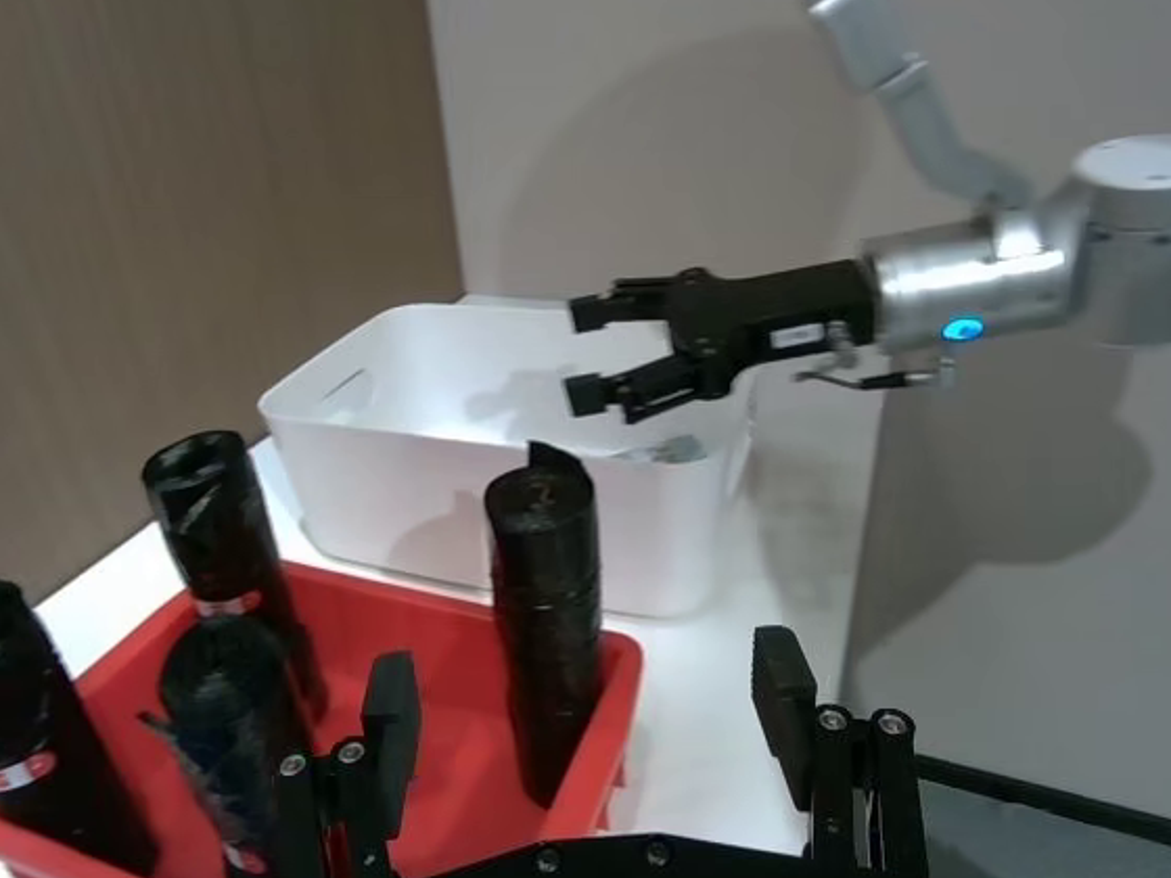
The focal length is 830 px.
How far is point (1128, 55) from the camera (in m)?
0.68
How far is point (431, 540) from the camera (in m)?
0.51
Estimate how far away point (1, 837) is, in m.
0.30
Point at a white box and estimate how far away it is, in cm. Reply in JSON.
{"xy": [419, 406], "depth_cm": 68.6}
